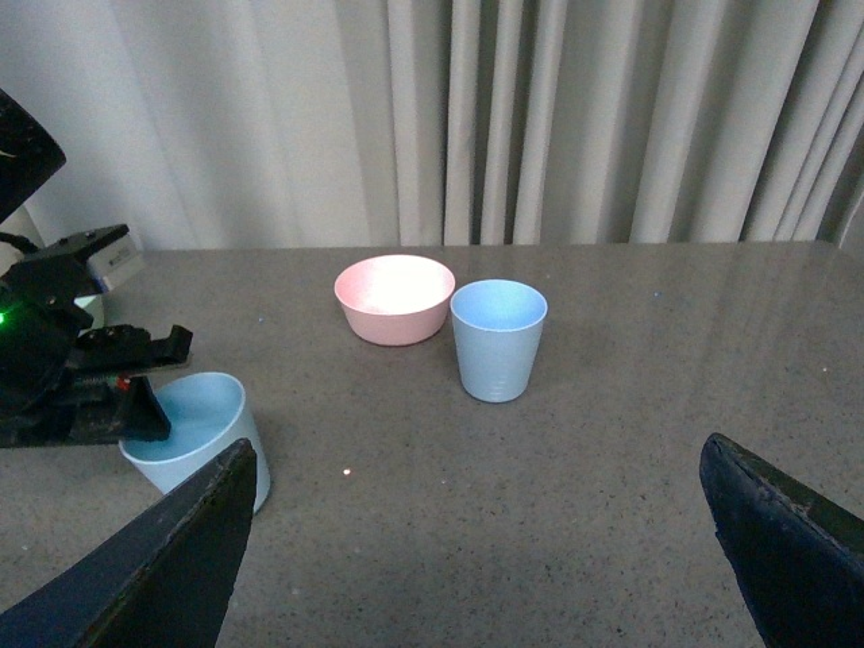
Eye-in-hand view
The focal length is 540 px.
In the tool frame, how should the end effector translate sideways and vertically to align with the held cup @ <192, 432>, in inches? 6.7 inches left; 6.7 inches down
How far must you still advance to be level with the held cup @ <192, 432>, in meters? 0.200 meters
